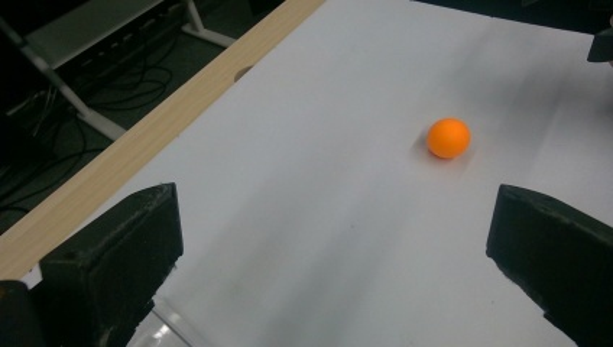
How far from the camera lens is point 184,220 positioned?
0.324 metres

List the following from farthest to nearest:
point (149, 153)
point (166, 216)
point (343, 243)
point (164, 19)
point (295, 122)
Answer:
1. point (164, 19)
2. point (149, 153)
3. point (295, 122)
4. point (343, 243)
5. point (166, 216)

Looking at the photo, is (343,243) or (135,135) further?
(135,135)

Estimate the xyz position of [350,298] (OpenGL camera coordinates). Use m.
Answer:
(0.037, -0.105, -0.263)

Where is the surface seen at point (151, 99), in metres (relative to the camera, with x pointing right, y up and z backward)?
(-0.755, 0.363, -1.518)

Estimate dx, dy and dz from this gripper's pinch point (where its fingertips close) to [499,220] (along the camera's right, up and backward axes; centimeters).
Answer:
(3.9, -0.4, 3.5)

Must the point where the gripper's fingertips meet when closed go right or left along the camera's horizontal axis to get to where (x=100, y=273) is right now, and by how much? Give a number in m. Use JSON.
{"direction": "left", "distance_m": 0.046}

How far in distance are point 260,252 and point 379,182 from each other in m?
0.137

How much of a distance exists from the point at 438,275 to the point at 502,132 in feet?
0.596

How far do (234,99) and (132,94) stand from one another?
1402mm

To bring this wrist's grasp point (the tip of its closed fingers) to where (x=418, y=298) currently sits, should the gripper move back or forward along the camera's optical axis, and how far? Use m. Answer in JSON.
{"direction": "forward", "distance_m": 0.143}

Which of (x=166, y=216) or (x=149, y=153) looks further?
(x=149, y=153)

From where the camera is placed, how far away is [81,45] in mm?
1385

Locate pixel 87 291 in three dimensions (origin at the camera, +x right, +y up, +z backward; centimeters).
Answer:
(-3.7, -2.0, -5.3)

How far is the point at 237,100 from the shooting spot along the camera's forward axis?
0.417m

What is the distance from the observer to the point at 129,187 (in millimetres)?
357

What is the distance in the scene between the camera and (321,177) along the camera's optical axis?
33.4 centimetres

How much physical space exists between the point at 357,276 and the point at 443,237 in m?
0.086

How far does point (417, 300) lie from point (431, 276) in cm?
2.4

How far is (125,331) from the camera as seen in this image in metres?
0.061

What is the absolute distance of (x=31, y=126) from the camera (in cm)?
148.3

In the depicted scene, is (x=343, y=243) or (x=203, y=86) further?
(x=203, y=86)

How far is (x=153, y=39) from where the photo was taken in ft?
5.924

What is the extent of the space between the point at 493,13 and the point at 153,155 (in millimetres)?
526

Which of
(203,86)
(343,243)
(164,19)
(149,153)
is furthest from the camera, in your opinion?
(164,19)

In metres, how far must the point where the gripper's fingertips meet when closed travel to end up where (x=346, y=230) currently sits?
0.192

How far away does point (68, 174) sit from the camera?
129.2 centimetres
